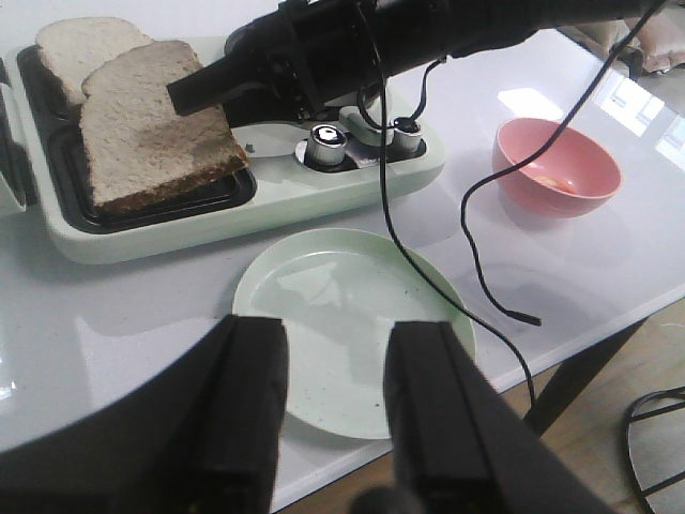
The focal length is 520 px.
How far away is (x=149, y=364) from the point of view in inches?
14.24

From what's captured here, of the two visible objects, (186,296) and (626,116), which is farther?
(626,116)

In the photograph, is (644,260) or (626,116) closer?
(644,260)

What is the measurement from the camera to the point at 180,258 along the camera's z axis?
42.8 centimetres

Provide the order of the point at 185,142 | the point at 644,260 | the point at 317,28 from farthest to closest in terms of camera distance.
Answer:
the point at 644,260, the point at 185,142, the point at 317,28

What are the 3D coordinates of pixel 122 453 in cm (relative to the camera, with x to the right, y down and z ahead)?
(-2.7, 2.7, 6.6)

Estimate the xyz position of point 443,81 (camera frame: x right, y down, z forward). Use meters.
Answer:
(0.141, -0.212, 0.739)

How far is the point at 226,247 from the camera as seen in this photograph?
445 millimetres

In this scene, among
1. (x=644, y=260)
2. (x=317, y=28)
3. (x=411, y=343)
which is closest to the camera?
(x=411, y=343)

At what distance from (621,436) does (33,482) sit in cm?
158.2

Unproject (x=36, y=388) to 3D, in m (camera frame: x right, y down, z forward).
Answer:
(-0.195, 0.098, 0.336)

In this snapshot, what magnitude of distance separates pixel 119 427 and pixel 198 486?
0.044 feet

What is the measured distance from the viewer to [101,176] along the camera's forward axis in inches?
13.94

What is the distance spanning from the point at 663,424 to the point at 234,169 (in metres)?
1.490

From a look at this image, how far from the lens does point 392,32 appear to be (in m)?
0.324

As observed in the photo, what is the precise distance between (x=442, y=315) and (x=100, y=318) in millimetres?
263

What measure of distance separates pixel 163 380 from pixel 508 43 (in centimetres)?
30.7

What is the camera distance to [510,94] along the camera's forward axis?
753 millimetres

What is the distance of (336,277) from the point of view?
443 mm

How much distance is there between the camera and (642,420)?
4.583 ft

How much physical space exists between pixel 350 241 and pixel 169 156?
0.171 metres

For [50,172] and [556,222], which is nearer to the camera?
[50,172]

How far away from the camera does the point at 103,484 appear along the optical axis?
0.059 meters
